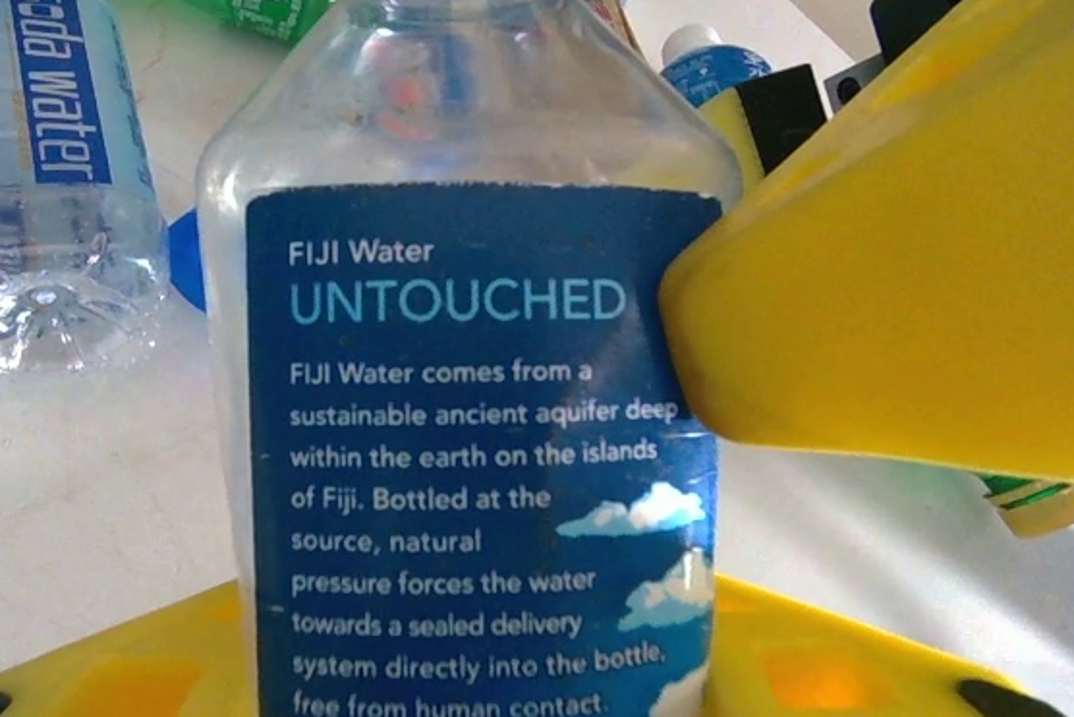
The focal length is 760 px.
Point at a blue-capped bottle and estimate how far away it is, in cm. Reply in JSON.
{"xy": [451, 205], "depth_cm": 5.7}
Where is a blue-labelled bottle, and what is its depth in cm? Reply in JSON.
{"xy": [29, 221], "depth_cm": 16.5}
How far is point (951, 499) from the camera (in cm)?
32.1
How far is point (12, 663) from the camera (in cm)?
16.5
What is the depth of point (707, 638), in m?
0.065
